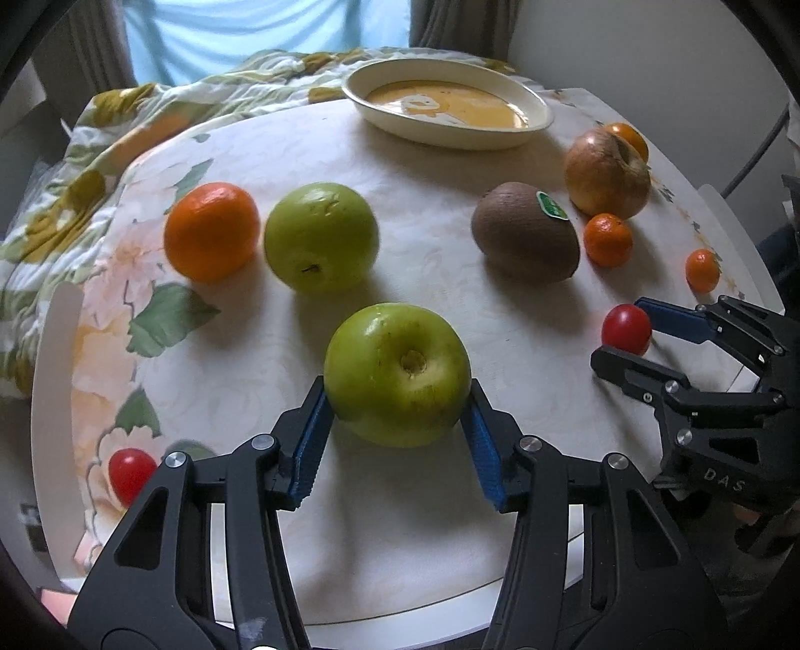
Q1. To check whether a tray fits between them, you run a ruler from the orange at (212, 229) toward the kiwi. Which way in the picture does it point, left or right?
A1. right

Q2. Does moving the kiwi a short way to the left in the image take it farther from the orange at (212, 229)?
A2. no

